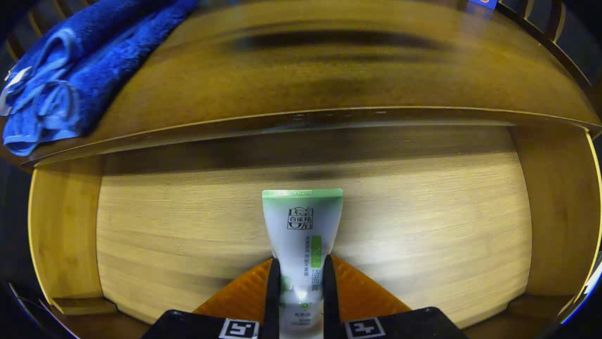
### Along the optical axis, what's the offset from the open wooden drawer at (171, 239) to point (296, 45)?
-9.1 centimeters

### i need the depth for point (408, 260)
14.9 centimeters

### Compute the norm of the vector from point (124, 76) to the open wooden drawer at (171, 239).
15.8 centimeters

